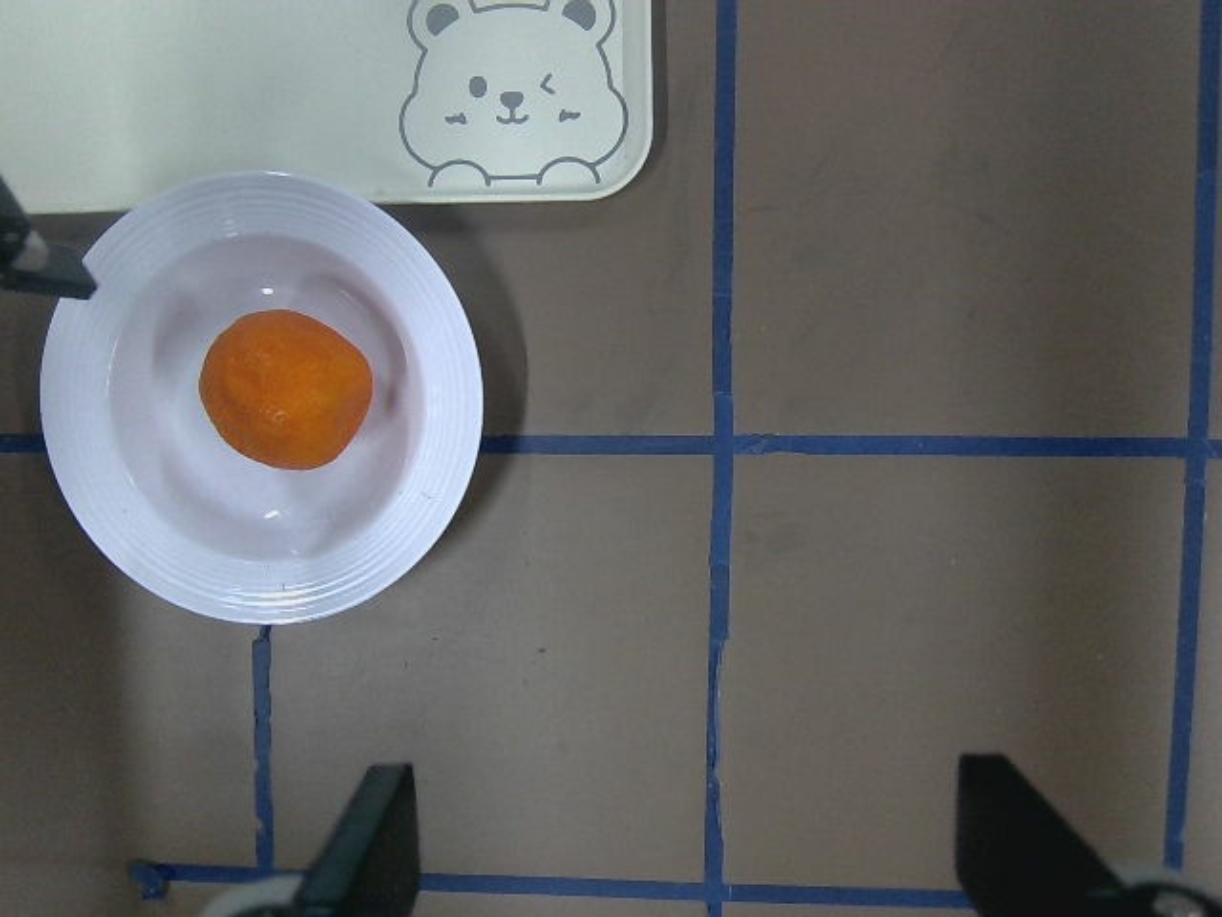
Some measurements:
If you push the white round plate at pixel (239, 539) toward the centre of the photo, on which side of it are you, left or right?
=> Left.
Should I tell someone to clear more table space for the orange at pixel (287, 383) than for the white round plate at pixel (239, 539)?
=> No.
Would the gripper need to open wider for the orange at pixel (287, 383) than for the white round plate at pixel (239, 539)?
=> No.
Would tapping the white round plate at pixel (239, 539) from the right move it closer to the middle of the image?
=> No.
